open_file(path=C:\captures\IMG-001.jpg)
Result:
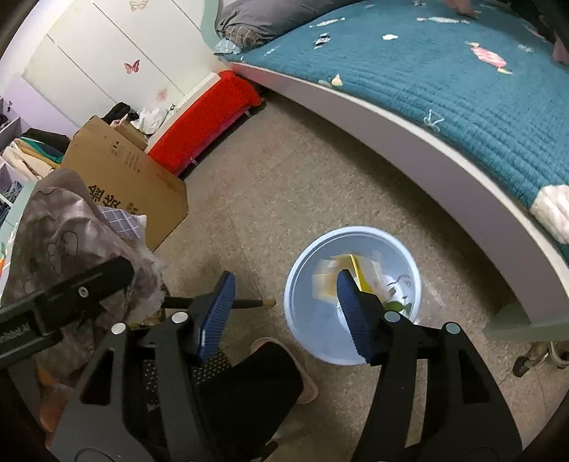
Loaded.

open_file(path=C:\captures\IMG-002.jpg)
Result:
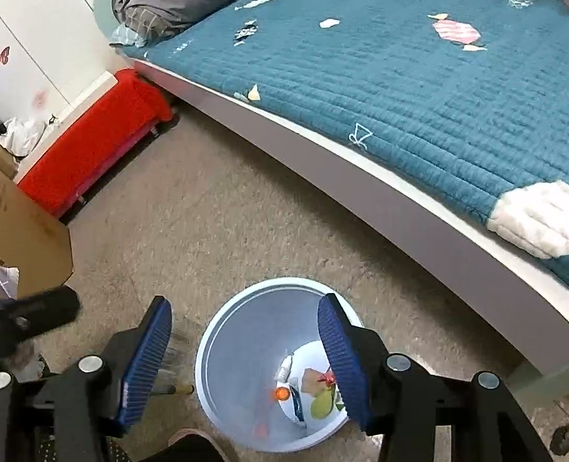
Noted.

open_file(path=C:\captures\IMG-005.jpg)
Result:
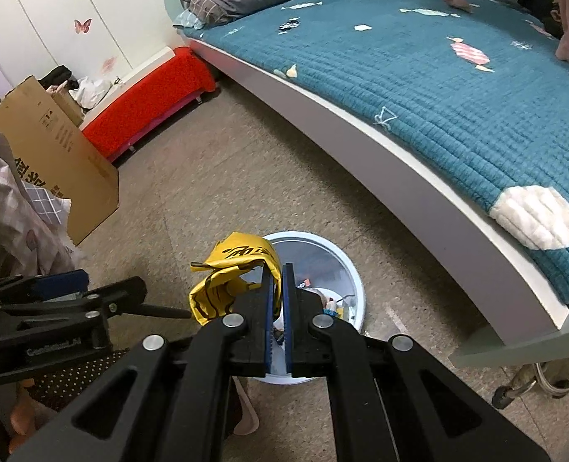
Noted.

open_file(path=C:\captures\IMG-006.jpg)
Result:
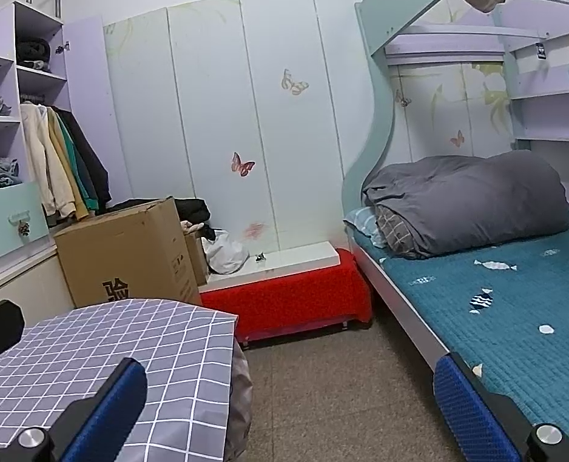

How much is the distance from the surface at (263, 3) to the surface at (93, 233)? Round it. 149 cm
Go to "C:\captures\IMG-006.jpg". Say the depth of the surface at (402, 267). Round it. 136 cm
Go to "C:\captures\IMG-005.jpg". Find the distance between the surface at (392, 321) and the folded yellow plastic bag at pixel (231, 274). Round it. 55 cm
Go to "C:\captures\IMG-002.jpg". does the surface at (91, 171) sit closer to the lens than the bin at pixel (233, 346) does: No
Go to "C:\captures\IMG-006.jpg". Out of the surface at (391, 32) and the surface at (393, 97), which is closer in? The surface at (391, 32)
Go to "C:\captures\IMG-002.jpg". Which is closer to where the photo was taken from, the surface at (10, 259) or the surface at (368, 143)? The surface at (368, 143)
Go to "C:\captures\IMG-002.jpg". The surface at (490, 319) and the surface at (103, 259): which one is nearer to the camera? The surface at (490, 319)
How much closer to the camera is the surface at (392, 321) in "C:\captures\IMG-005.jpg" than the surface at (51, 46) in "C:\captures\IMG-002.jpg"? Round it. 57 cm
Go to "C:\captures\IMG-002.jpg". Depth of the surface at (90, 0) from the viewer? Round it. 110 cm
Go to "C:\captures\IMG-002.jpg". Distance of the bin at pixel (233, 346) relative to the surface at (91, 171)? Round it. 125 cm
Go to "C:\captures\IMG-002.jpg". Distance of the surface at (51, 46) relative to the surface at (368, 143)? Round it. 171 cm
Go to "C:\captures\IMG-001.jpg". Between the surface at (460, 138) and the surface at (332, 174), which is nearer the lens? The surface at (460, 138)
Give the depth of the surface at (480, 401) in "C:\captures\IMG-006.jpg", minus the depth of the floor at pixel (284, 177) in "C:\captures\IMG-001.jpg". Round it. -86 cm
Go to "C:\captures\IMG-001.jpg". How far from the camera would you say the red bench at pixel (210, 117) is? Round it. 125 cm
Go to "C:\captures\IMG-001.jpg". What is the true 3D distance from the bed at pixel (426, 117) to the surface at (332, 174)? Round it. 60 cm
